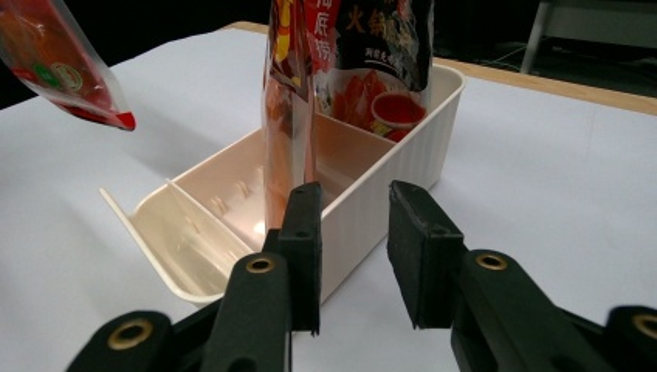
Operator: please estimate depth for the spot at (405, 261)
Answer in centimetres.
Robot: It's about 8.7 cm away.
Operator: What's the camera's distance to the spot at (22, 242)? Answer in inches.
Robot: Approximately 11.7 in.
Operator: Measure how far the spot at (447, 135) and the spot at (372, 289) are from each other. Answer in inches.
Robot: Estimated: 4.9 in.
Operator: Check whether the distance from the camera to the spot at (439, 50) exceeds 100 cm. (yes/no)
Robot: Yes
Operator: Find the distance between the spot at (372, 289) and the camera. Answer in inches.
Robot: It's roughly 9.0 in from the lens.
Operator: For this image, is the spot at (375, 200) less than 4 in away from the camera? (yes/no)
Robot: No
